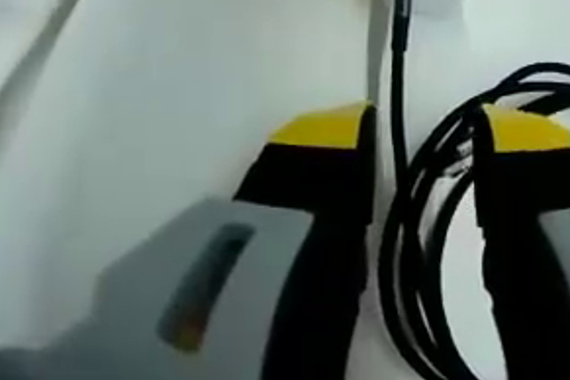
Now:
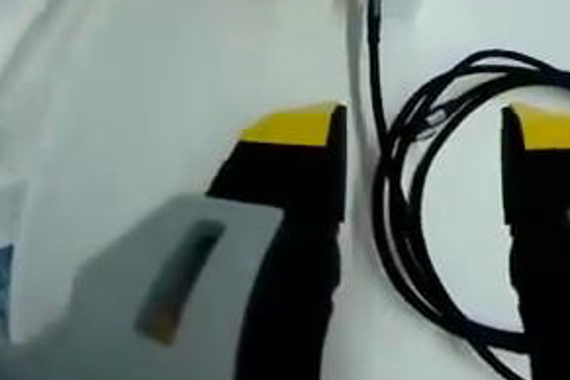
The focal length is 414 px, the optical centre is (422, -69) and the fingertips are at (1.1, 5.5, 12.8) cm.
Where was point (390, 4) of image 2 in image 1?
[423, 2]
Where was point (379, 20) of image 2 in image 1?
[407, 22]
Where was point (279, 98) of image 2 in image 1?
[307, 97]
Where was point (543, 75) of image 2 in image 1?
out of view
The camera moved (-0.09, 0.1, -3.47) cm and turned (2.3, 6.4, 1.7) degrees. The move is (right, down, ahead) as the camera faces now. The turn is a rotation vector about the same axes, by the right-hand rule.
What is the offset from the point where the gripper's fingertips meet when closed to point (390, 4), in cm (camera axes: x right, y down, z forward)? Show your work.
Same point in image 1: (423, 2)
Lens distortion: small
Corrected for the turn = (423, 2) rotated by (-2.3, -6.4, -1.7) degrees = (379, 20)
Shift in y = 20 − 4 = 16 px
Pixels from centre = 20 − (-69) = 89 px
Depth = (focal length × move down − pixels from centre × move ahead) / shift = (414 × 0.1 − 89 × (-3.47)) / 16 = (41.4 − (-308.83)) / 16 = 350.23 / 16 = 21.9 cm
Right of the camera = (x − centre x) × depth / focal length = (390 − 422) × 21.9 / 414 = -1.7 cm
Down from the camera = (y − centre y) × depth / focal length = (4 − (-69)) × 21.9 / 414 = 3.9 cm
From the fingertips = (right, down, depth) − fingertips = (-1.7, 3.9, 21.9) − (1.1, 5.5, 12.8) = (-2.8, -1.6, 9.1) cm
Between the fingers? no
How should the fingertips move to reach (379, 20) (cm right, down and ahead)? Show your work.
Same point in image 1: (407, 22)
Lens distortion: small
Corrected for the turn = (407, 22) rotated by (-2.3, -6.4, -1.7) degrees = (363, 42)
Shift in y = 42 − 20 = 22 px
Pixels from centre = 42 − (-69) = 111 px
Depth = (focal length × move down − pixels from centre × move ahead) / shift = (414 × 0.1 − 111 × (-3.47)) / 22 = (41.4 − (-385.17)) / 22 = 426.57 / 22 = 19.4 cm
Right of the camera ≈ -2.1 cm
Down from the camera ≈ 4.3 cm
From the fingertips = (right, down, depth) − fingertips = (-2.1, 4.3, 19.4) − (1.1, 5.5, 12.8) = (-3.2, -1.2, 6.6) cm
Between the fingers? no
